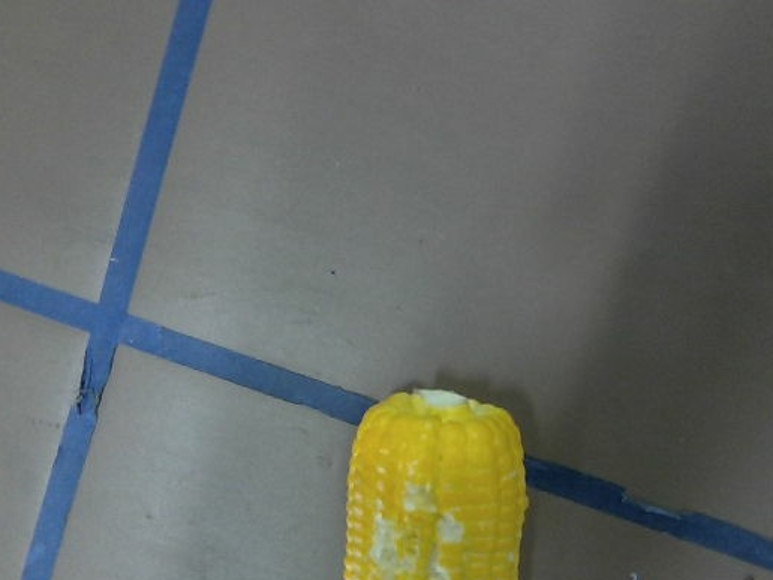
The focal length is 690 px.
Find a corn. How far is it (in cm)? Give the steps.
Position in the image: (433, 553)
Edge pixels: (344, 552), (521, 560)
Apparent size = √((521 - 344)² + (560 - 552)²) = 177 px
True size ≈ 5.0 cm
Depth = focal length · true size / apparent size = 690 · 5.0 / 177 = 19.5 cm
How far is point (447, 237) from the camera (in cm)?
21.8
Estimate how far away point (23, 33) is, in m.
0.22
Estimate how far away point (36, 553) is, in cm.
24.0
